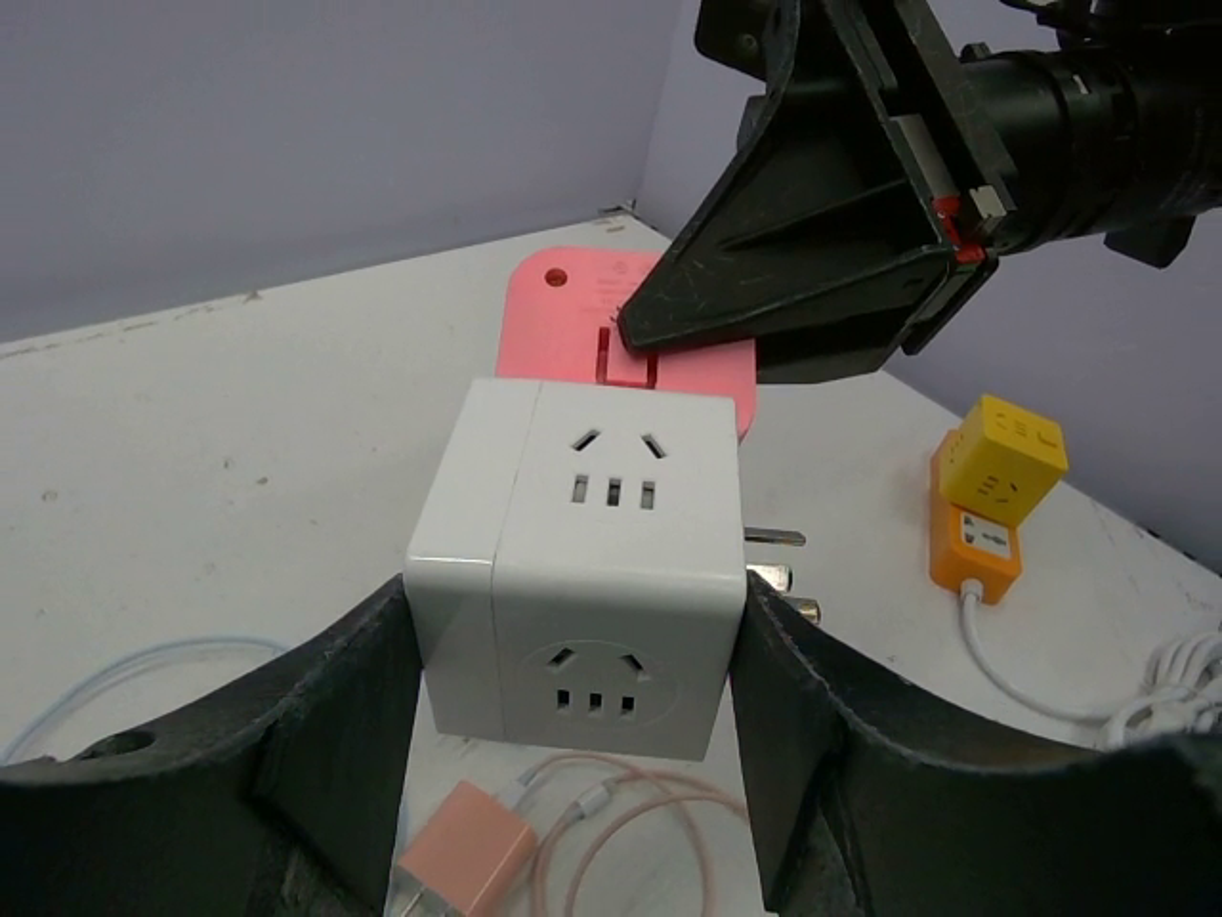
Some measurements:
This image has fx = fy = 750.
Q: Which is at a greater distance from the camera, the socket at pixel column 585, row 553 or the pink plug at pixel column 564, row 316?
A: the pink plug
Q: How wide is the socket at pixel column 585, row 553 from the gripper's point of view? Round it. Spell it out.
A: six centimetres
